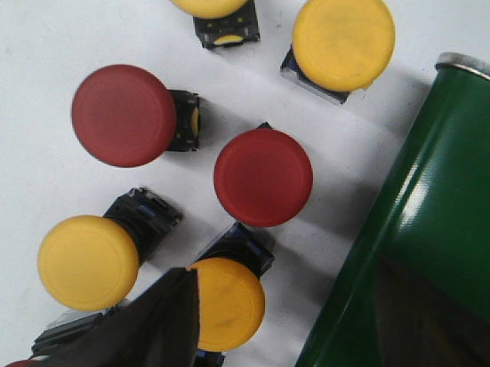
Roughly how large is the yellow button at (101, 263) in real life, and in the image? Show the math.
Physical size ~ 3.7 cm
Edge pixels: (38, 263), (138, 263)
Size in pixels = 138 - 38 = 100 px
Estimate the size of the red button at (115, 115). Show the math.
Physical size ~ 3.8 cm
Edge pixels: (72, 115), (175, 115)
Size in pixels = 175 - 72 = 103 px
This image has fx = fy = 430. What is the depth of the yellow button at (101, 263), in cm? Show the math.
Distance from the camera = focal length * physical size / size in pixels = 430 * 3.7 / 100 = 15.9 cm
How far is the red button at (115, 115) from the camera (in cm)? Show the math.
Distance from the camera = focal length * physical size / size in pixels = 430 * 3.8 / 103 = 15.9 cm
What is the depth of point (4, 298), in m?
0.250
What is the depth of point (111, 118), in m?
0.163
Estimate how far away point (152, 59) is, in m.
0.234
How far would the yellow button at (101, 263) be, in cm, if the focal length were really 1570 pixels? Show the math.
Distance from the camera = focal length * physical size / size in pixels = 1570 * 3.7 / 100 = 58.1 cm
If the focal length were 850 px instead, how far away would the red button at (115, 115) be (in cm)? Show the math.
Distance from the camera = focal length * physical size / size in pixels = 850 * 3.8 / 103 = 31.4 cm
